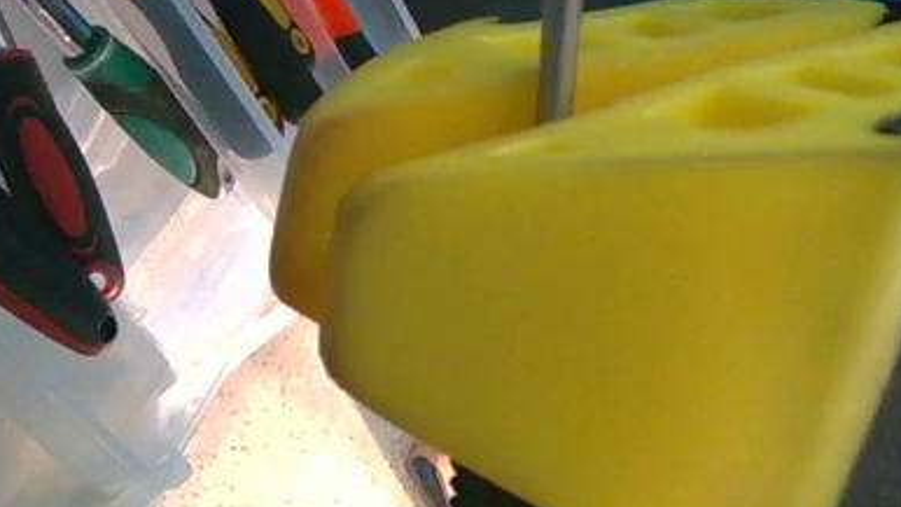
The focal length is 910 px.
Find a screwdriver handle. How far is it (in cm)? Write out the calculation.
Position in the image: (38, 155)
Opposite edges: (14, 194), (83, 159)
Apparent size = √((83 − 14)² + (194 − 159)²) = 77 px
Actual size ≈ 1.9 cm
Depth = focal length × actual size / apparent size = 910 × 1.9 / 77 = 22.5 cm
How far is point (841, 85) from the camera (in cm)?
7.2
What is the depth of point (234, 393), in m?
0.403
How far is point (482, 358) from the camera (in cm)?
6.1
